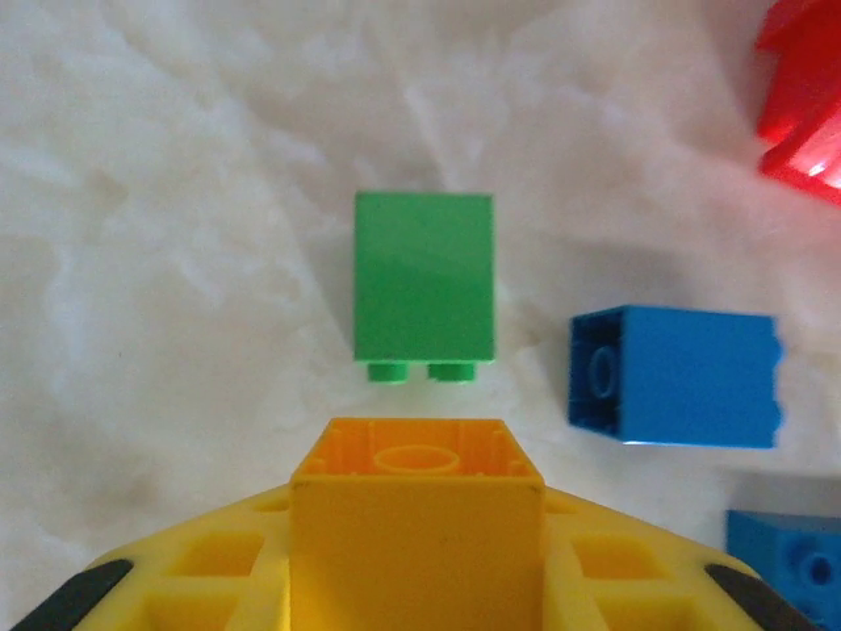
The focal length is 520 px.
If the picture were rotated 270 degrees clockwise, would the green lego at (425, 243) appear above or below the blue lego at (661, 375)?
[1] above
[2] below
2
From the viewpoint of someone looking back toward the camera, is the yellow lego at (410, 525) right of the blue lego at (661, 375)?
[1] yes
[2] no
1
At a constant speed, which of the blue lego at (661, 375) or the yellow lego at (410, 525) would the camera reach sooner if heading straight for it?
[1] the yellow lego
[2] the blue lego
1
If you slide a sheet of paper down over the printed photo from its top edge, which of the yellow lego at (410, 525) or the green lego at (425, 243) gets hidden first?
[1] the yellow lego
[2] the green lego
2
